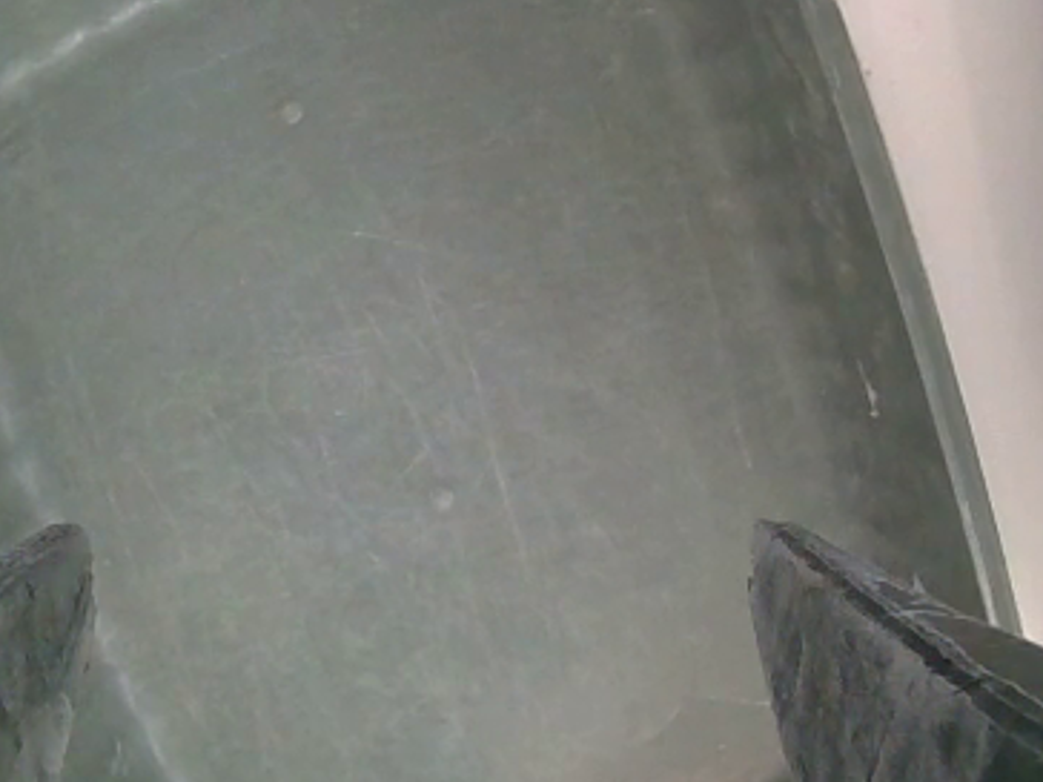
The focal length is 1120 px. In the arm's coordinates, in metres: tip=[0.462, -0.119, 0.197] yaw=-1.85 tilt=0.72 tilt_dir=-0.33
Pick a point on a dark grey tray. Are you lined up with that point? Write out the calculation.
Dark grey tray: at (348, 196)
Going straight down, the gripper lands at: (402, 380)
Offset right in the picture ≈ -0.014 m
Offset up in the picture ≈ 0.053 m
Picture right, in the arm's axes = (cos(yaw), sin(yaw)) = (cos(-1.85), sin(-1.85)) = (-0.276, -0.961)
Picture up, in the arm's axes = (-sin(yaw), cos(yaw)) = (0.961, -0.276)
Move = offset right × picture right + offset up × picture up = -0.014 × (-0.276, -0.961) + 0.053 × (0.961, -0.276) = (0.055, -0.001) m
New position = tip + move = (0.462, -0.119) + (0.055, -0.001) = (0.517, -0.120) m
Distance to move = √(0.055² + (-0.001)²) = 0.055 m
Lined up (within 0.02 m)? 0.055 ≥ 0.02, so no
